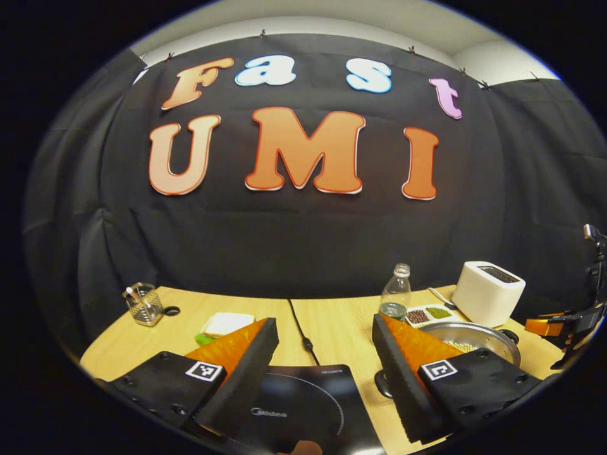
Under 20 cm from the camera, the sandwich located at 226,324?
No.
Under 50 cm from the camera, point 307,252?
No.
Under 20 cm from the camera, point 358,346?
No.
